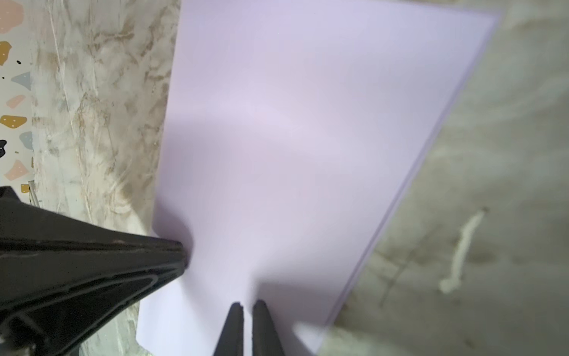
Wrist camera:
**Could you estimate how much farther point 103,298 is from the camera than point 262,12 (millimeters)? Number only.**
31

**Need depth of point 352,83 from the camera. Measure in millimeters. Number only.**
69

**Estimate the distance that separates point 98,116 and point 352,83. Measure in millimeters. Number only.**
209

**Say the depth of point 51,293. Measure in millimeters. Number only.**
84

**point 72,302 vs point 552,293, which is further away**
point 72,302

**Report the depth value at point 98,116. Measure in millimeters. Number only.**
190

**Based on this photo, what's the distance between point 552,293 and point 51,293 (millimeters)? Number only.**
137

